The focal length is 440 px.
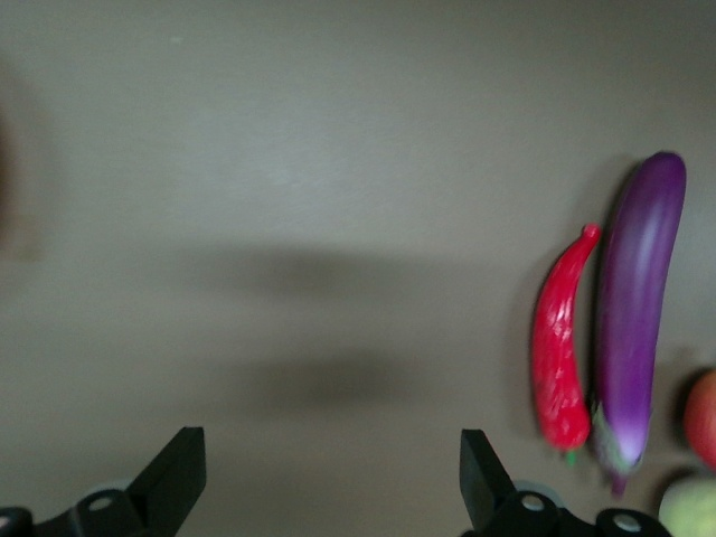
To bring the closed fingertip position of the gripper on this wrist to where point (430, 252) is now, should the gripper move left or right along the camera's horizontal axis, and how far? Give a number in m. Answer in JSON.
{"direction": "right", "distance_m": 0.058}

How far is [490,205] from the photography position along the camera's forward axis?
0.299m

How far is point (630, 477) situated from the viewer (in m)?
0.342

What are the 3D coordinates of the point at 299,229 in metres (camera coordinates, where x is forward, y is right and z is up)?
(0.288, -0.041, 0.029)

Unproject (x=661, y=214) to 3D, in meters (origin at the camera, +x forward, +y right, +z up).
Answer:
(0.275, 0.192, 0.038)

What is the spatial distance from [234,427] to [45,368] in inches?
5.08

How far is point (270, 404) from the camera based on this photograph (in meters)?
0.301

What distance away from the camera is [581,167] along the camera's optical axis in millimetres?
303

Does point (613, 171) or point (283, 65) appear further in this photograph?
point (613, 171)

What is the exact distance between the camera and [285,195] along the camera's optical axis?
0.284m

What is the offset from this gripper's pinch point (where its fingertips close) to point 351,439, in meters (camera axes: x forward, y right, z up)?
(0.147, 0.003, -0.057)

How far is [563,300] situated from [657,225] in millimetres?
74

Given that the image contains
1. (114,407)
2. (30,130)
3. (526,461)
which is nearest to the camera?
(30,130)

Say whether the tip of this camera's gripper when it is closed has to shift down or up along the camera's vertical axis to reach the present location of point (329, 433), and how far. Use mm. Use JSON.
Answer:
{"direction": "down", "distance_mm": 52}

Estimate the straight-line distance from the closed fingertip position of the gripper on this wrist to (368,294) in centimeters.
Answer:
14.3

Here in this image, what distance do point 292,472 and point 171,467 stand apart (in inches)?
8.09

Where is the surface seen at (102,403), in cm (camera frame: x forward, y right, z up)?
(28.9, -17.4, -8.7)

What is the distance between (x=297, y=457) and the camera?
1.012ft

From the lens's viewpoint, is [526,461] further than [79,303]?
Yes

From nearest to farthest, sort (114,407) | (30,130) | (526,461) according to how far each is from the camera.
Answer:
1. (30,130)
2. (114,407)
3. (526,461)

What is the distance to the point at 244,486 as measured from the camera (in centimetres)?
30.7

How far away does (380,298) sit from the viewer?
300 mm

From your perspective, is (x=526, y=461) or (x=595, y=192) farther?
(x=526, y=461)

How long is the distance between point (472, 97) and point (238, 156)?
159 millimetres

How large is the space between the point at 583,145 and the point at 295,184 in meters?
0.201

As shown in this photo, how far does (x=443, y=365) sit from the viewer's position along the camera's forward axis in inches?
12.25

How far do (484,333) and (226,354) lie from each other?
0.182m
